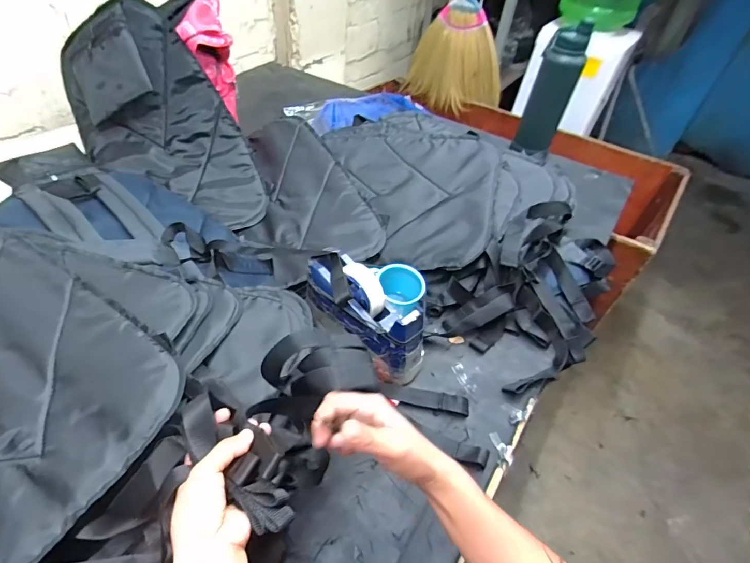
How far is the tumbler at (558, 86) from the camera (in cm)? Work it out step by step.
Edges: (581, 20), (537, 152)
True size ≈ 32.4 cm
Size in pixels = √((581 - 537)² + (152 - 20)²) = 139 px
Focal length ≈ 400 px
Depth = focal length · true size / size in pixels = 400 · 32.4 / 139 = 93.2 cm
